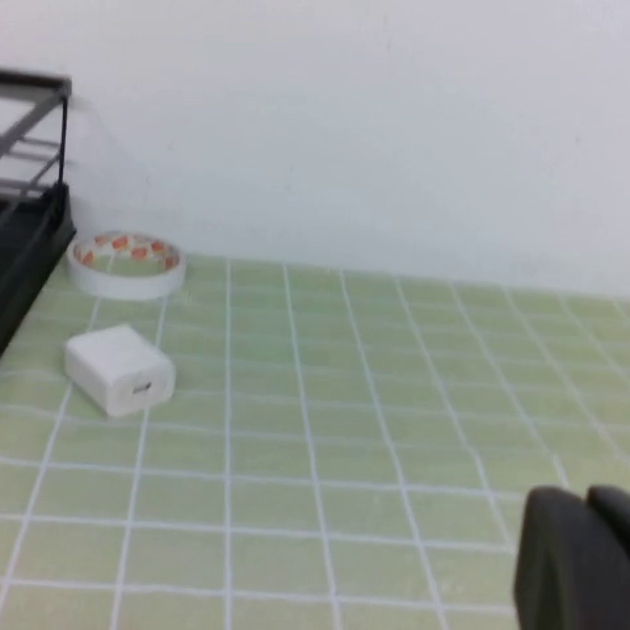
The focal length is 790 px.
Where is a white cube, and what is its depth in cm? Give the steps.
Pixel: (113, 364)
Edge pixels: (82, 335), (157, 403)
Apparent size = sqrt((157 - 82)**2 + (403 - 335)**2) = 101 px
Physical size ~ 6.0 cm
Distance = focal length * physical size / apparent size = 790 * 6.0 / 101 = 46.9 cm
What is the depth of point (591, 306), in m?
0.67
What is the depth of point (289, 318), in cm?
58.3
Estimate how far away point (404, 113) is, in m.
0.63
